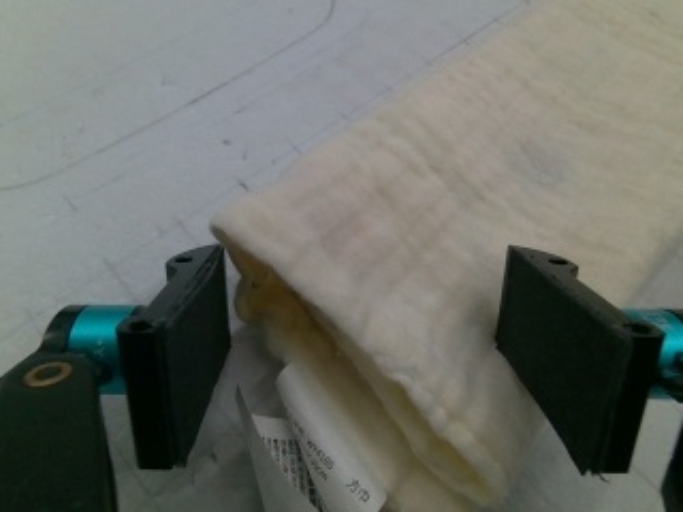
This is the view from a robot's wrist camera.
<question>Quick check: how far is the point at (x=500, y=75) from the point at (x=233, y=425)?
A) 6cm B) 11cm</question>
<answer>B</answer>
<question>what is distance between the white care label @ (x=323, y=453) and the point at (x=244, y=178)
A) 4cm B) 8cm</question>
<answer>B</answer>
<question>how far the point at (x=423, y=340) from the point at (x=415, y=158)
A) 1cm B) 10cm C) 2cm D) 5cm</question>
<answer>D</answer>
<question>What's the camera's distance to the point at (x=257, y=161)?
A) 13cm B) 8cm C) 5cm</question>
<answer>A</answer>
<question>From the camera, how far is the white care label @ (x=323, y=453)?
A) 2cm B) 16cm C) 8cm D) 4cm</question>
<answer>C</answer>
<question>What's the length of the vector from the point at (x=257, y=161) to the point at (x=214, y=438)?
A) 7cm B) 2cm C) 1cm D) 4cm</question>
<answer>A</answer>
